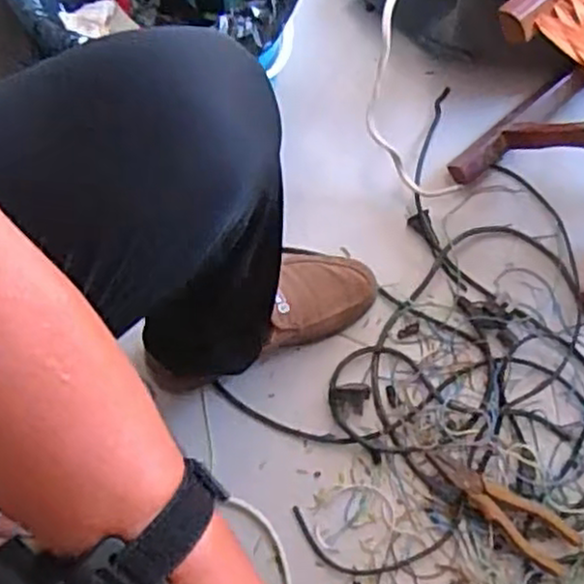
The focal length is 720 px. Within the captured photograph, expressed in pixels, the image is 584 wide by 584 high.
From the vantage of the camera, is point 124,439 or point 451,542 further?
point 451,542

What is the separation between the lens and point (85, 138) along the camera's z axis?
420mm

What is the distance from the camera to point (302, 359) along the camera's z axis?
814 millimetres

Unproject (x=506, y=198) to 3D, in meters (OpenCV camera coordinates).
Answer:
(0.265, -0.116, 0.866)

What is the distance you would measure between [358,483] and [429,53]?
0.532 meters

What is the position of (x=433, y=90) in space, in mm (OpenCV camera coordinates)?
(184, -261, 906)

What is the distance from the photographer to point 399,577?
0.732 m

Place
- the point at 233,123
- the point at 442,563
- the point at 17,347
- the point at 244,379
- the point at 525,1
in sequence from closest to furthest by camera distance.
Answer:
the point at 17,347 → the point at 233,123 → the point at 525,1 → the point at 442,563 → the point at 244,379

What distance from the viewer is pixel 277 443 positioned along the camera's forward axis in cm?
78.5

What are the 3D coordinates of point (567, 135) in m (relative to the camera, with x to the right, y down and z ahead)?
(0.299, -0.170, 0.754)

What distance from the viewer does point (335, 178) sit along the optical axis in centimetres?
91.0

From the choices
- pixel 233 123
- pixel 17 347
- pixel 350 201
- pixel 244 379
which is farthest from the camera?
pixel 350 201

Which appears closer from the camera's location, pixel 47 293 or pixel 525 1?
pixel 47 293

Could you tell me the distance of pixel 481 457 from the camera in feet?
2.478

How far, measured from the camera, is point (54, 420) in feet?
0.938

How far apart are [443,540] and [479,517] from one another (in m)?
0.044

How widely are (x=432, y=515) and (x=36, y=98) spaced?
55.9 cm

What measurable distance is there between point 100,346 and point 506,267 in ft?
2.011

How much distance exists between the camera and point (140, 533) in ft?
0.987

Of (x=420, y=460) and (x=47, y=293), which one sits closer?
(x=47, y=293)

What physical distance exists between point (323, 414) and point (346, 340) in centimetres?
8.5

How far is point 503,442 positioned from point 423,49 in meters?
0.490

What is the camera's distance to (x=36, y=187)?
0.436 meters
